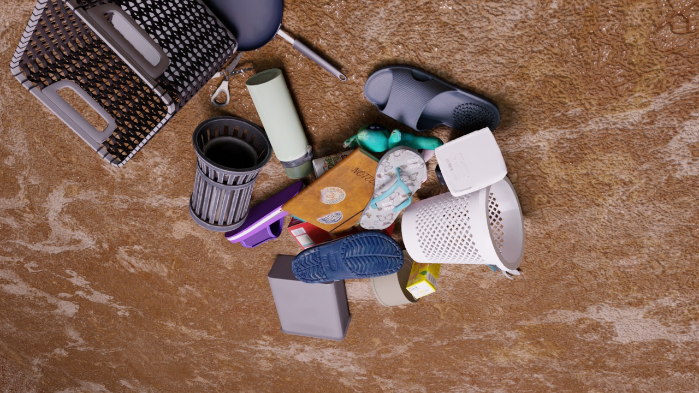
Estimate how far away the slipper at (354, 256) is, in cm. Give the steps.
Edge pixels: (291, 264), (401, 249)
Physical size across the view ≈ 25.5 cm
Size in pixels = sqrt((401 - 291)^2 + (264 - 249)^2) = 111 px
Focal length ≈ 500 px
Distance = focal length * physical size / size in pixels = 500 * 25.5 / 111 = 114.9 cm
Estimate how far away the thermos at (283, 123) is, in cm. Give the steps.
Edge pixels: (261, 71), (304, 177)
Physical size across the view ≈ 23.9 cm
Size in pixels = sqrt((304 - 261)^2 + (177 - 71)^2) = 114 px
Distance = focal length * physical size / size in pixels = 500 * 23.9 / 114 = 104.8 cm
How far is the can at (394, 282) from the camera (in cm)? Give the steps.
Edge pixels: (404, 250), (403, 304)
Physical size across the view ≈ 12.9 cm
Size in pixels = sqrt((404 - 403)^2 + (304 - 250)^2) = 54 px
Distance = focal length * physical size / size in pixels = 500 * 12.9 / 54 = 119.4 cm
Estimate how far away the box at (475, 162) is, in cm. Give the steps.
Edge pixels: (442, 174), (500, 150)
Physical size across the view ≈ 11.9 cm
Size in pixels = sqrt((500 - 442)^2 + (174 - 150)^2) = 63 px
Distance = focal length * physical size / size in pixels = 500 * 11.9 / 63 = 94.4 cm
